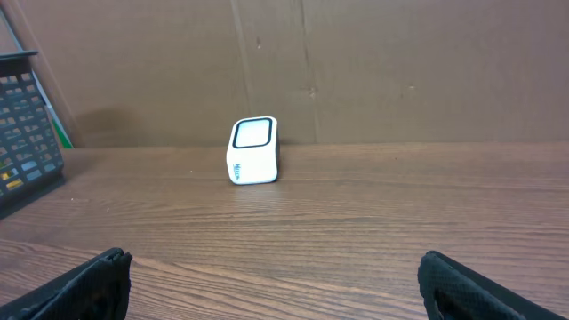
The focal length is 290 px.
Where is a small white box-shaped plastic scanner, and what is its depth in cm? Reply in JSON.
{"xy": [253, 141], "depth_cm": 52.8}
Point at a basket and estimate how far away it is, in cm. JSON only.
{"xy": [30, 155], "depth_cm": 57.7}
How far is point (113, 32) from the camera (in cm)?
70.2
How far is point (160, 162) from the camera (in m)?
0.691
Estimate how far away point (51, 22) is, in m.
0.757
